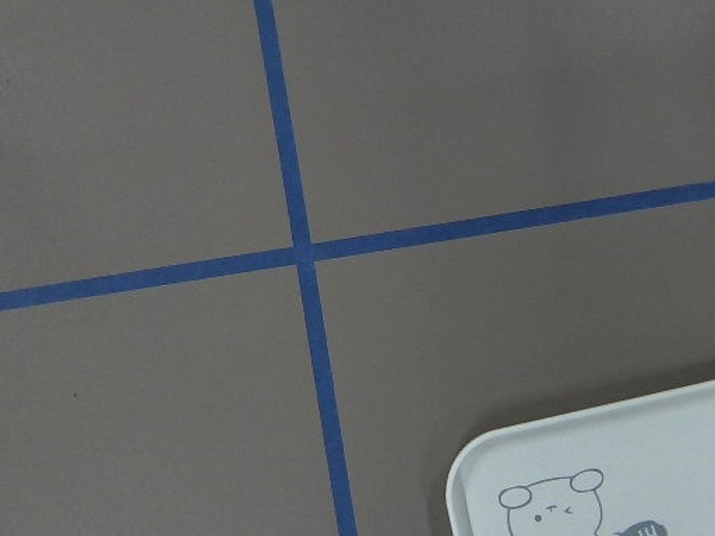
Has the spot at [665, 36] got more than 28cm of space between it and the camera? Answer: Yep.
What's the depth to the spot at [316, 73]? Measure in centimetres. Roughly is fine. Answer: Approximately 36cm.
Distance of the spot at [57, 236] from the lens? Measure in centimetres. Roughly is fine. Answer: Approximately 36cm.
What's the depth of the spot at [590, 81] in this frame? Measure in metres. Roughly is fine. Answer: Approximately 0.36m.
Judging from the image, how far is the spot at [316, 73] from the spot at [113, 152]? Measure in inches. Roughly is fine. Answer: Approximately 5in.
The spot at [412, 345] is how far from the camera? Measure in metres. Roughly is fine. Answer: Approximately 0.36m.
